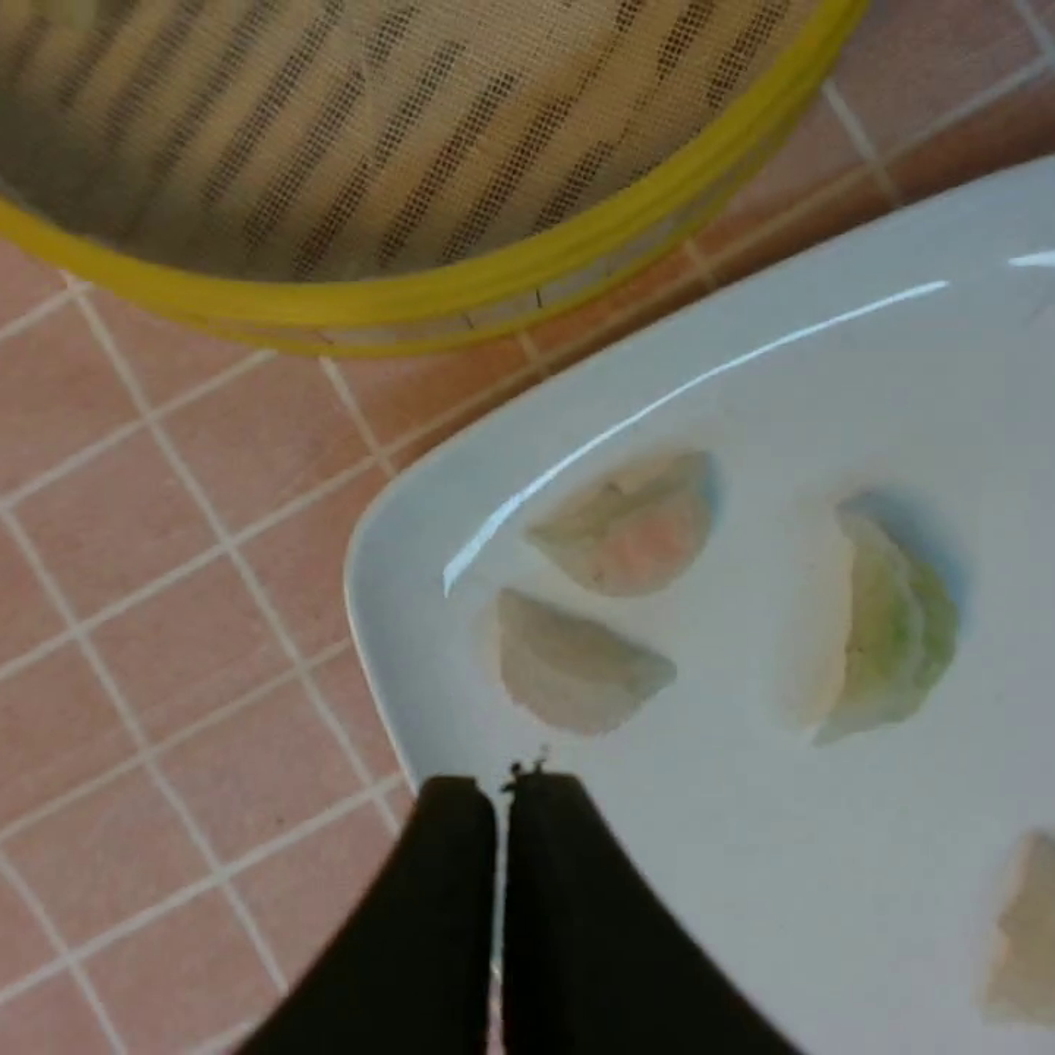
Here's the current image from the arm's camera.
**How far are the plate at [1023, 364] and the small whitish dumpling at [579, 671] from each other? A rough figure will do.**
~13 cm.

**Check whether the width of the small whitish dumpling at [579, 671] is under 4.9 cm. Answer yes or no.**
Yes.

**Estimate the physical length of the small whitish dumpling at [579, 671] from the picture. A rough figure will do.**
~4 cm.

